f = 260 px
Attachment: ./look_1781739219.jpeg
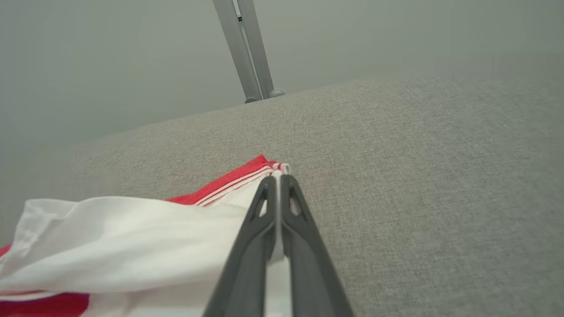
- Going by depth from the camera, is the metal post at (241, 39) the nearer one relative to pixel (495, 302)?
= No.
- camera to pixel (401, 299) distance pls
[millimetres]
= 123
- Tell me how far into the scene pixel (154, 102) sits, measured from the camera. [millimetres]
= 631
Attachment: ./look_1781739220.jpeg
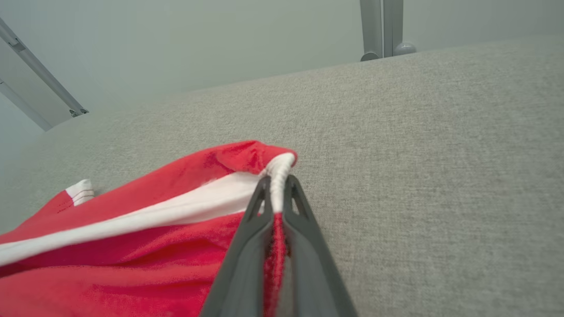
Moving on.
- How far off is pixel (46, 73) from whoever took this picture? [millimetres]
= 778
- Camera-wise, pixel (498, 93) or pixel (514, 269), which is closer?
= pixel (514, 269)
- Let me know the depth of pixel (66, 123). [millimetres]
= 436
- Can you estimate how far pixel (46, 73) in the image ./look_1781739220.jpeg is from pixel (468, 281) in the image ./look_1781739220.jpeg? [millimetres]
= 1132
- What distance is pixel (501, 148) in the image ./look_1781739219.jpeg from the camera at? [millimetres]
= 183
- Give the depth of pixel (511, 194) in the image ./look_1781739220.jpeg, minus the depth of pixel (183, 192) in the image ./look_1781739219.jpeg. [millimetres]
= -86
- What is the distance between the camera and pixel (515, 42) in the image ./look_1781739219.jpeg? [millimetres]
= 546
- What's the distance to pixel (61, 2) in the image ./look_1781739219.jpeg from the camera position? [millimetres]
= 479
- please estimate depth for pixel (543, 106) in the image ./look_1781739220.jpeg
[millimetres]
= 154
